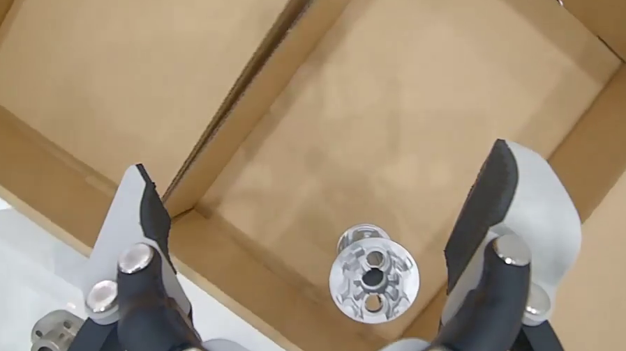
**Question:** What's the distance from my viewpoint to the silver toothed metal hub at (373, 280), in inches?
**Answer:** 8 inches

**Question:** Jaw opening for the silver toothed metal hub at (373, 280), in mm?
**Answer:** 57 millimeters

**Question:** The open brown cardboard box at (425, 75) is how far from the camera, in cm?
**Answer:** 26 centimeters

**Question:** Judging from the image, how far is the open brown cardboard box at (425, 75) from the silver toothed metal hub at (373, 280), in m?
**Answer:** 0.15 meters

